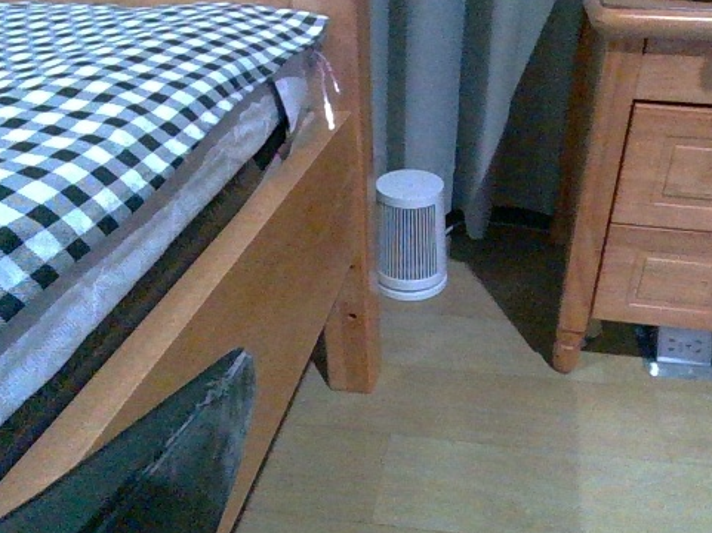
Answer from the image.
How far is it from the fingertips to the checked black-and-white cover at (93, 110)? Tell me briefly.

roughly 27.6 centimetres

